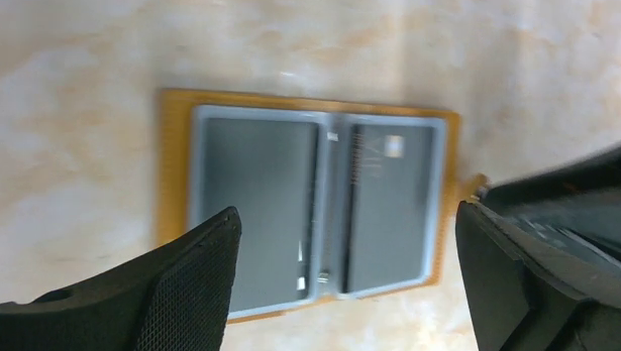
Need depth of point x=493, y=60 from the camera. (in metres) Approx. 0.252 metres
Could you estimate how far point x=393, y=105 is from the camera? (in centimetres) Approx. 22.8 centimetres
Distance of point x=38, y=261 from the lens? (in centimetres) Approx. 17.4 centimetres
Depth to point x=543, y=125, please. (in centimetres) Approx. 28.3 centimetres
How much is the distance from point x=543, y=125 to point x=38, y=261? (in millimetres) Approx. 291 millimetres
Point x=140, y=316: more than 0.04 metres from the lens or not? Yep
